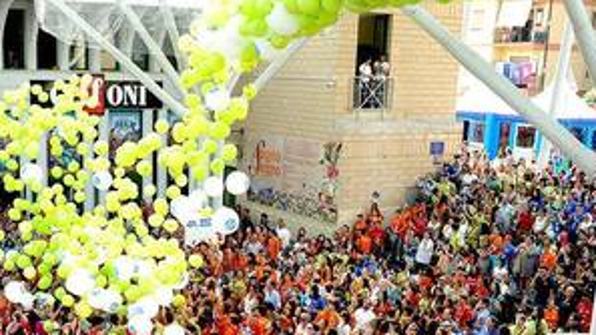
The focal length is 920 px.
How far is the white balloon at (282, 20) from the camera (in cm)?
784.0
